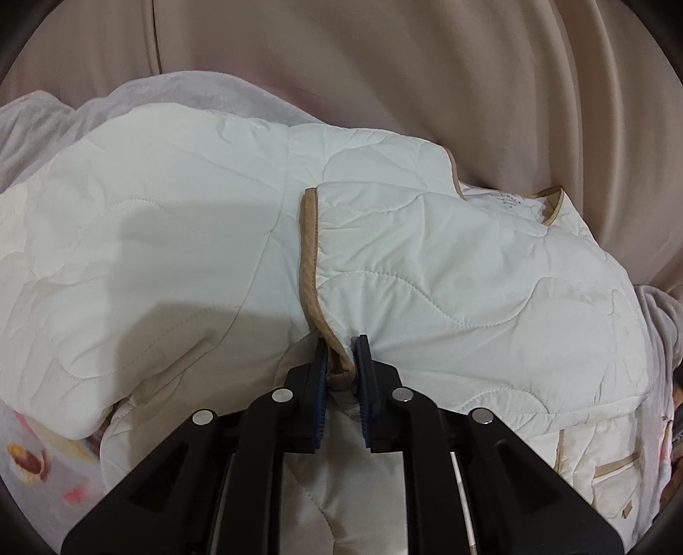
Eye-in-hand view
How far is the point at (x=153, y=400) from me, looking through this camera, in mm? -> 87 mm
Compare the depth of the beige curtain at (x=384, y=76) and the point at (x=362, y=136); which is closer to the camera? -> The beige curtain at (x=384, y=76)
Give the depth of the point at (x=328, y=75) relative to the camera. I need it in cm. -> 15.6 cm
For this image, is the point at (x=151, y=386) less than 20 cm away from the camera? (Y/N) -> Y
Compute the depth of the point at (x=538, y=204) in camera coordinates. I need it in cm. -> 21.2 cm
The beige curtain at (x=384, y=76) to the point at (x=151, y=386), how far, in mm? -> 237 mm
